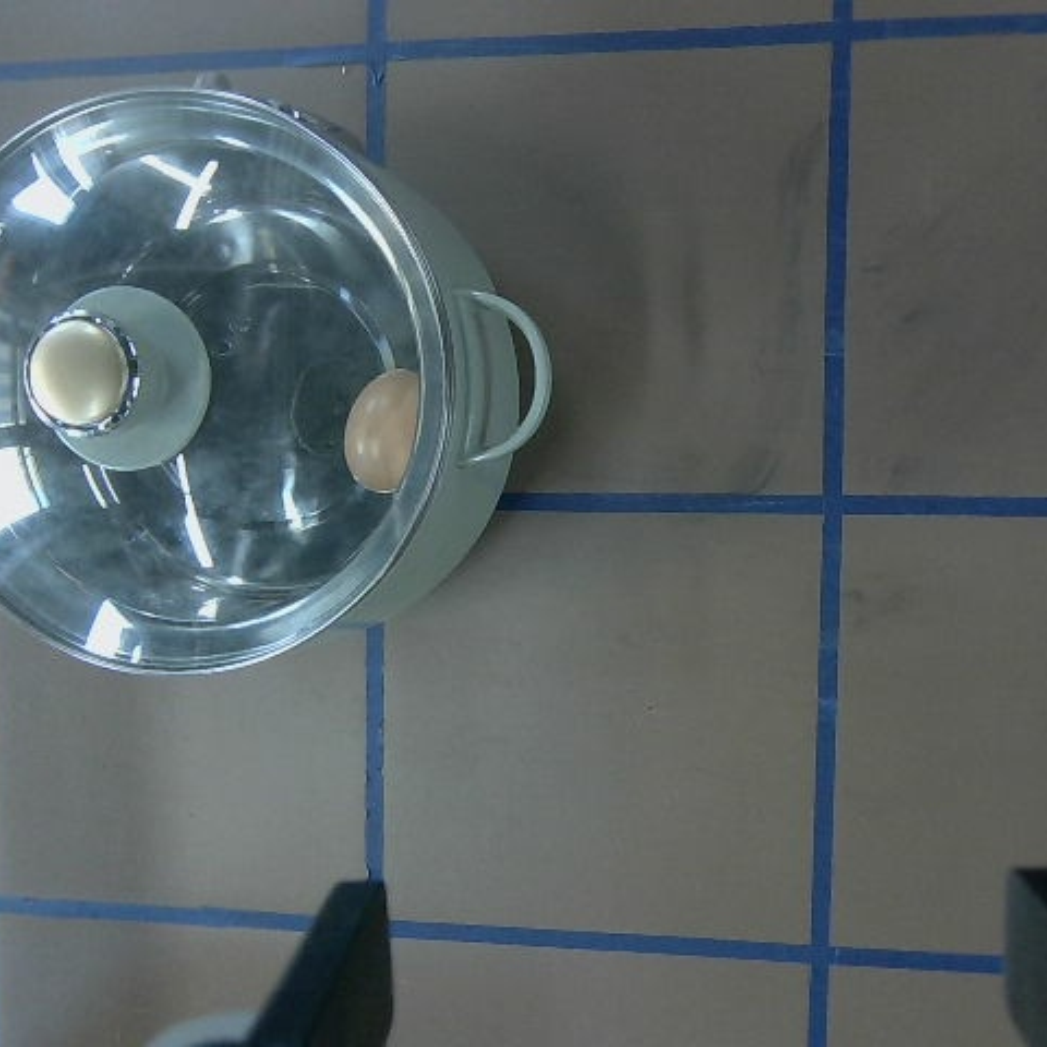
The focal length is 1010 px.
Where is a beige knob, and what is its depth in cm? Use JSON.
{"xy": [77, 365], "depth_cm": 35.6}
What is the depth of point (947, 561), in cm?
51.3
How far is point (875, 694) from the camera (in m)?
0.52
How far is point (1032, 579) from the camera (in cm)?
50.8
